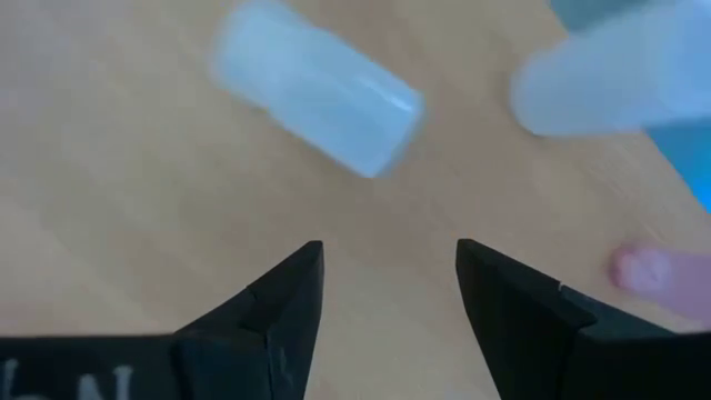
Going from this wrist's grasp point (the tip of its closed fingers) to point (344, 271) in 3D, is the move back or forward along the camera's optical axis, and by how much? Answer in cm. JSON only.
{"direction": "forward", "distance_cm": 3.4}

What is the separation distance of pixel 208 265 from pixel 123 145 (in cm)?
5.3

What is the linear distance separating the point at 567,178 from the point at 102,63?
0.18m

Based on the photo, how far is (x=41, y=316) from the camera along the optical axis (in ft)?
0.43

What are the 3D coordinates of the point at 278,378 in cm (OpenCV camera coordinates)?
(-1.4, 3.4, 6.8)

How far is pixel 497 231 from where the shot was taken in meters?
0.15

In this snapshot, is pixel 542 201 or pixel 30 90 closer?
pixel 30 90

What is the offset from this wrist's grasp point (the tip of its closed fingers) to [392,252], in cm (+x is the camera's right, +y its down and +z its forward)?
(0.5, 0.3, 3.6)

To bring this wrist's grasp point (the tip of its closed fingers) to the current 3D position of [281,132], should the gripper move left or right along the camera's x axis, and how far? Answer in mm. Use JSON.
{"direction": "left", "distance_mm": 37}

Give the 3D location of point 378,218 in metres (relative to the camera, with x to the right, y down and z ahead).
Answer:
(0.010, 0.008, 0.143)

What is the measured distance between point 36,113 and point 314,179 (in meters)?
0.10

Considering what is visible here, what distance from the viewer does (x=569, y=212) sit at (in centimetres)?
15.3

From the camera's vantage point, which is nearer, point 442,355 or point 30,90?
point 30,90

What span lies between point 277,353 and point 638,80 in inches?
4.35

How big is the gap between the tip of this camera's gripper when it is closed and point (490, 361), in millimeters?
38

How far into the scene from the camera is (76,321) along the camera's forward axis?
0.434ft

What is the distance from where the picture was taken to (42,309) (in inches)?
5.13

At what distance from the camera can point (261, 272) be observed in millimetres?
139

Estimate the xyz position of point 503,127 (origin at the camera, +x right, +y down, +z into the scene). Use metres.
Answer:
(0.060, -0.029, 0.145)

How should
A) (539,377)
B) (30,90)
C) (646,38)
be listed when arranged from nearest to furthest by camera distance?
(539,377) → (646,38) → (30,90)

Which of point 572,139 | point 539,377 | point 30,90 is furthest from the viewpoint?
point 572,139

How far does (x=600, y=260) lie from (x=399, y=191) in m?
0.10

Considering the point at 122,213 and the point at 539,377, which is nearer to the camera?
the point at 539,377

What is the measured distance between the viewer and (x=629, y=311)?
0.16 m

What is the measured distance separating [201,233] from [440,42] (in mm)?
116

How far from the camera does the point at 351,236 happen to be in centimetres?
14.2

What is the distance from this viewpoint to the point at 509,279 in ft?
0.26
